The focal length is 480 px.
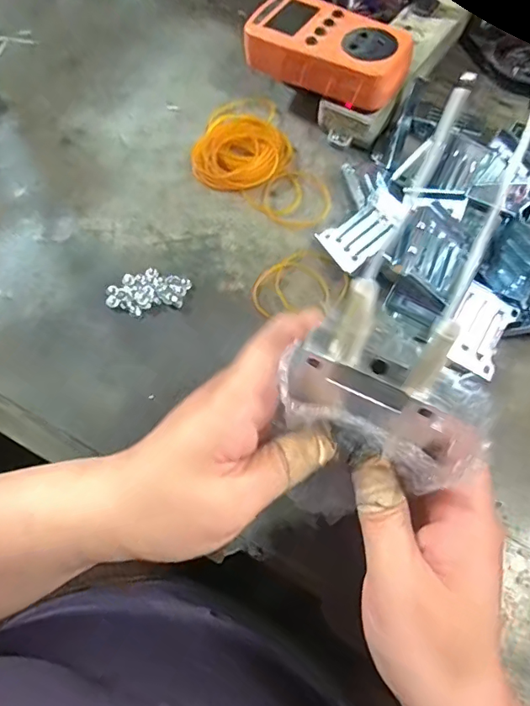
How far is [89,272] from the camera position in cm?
35.3

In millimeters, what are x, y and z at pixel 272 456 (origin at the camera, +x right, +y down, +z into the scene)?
(3, 44, 203)

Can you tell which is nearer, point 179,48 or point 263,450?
point 263,450

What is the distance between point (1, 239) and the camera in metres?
0.365

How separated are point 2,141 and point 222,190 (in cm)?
20.7

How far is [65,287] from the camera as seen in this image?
1.141ft

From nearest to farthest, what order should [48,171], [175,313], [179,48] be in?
1. [175,313]
2. [48,171]
3. [179,48]

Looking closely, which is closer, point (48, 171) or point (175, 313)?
point (175, 313)

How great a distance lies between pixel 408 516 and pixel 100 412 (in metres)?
0.210

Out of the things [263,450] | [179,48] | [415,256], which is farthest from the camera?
[179,48]

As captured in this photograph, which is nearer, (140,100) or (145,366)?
(145,366)

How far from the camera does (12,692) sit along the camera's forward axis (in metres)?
0.198

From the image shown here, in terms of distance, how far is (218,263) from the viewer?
36.0 centimetres

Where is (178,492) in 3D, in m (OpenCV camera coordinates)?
(-0.034, 0.055, 0.188)

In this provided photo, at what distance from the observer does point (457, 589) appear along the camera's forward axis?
18.4cm

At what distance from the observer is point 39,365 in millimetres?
326

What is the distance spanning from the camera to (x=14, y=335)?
333mm

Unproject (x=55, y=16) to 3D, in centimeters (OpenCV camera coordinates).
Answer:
(-19.3, -30.9, 44.5)

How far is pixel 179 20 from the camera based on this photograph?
461mm

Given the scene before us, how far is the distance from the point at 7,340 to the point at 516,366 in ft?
1.148

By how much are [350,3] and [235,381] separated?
17.69 inches

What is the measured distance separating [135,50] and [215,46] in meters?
0.074

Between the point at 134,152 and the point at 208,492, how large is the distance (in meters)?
0.320
